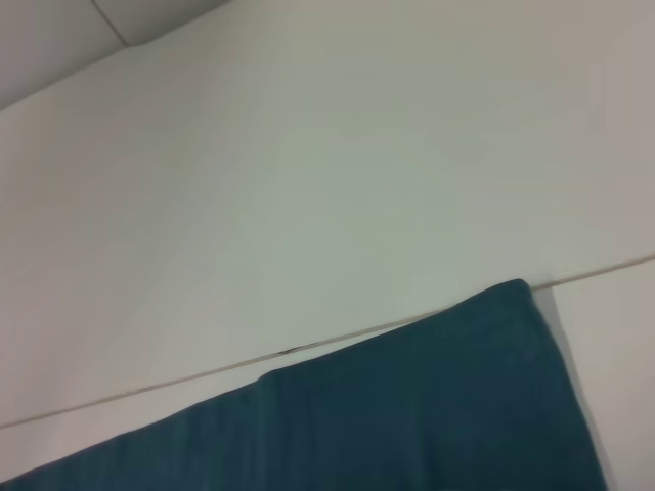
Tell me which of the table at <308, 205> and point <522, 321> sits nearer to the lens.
point <522, 321>
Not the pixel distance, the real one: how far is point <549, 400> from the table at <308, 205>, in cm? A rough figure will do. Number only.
24
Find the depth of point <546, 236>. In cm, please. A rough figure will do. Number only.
35
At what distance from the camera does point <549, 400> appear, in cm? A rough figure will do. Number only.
28
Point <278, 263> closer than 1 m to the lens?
yep
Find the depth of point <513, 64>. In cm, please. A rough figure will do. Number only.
47
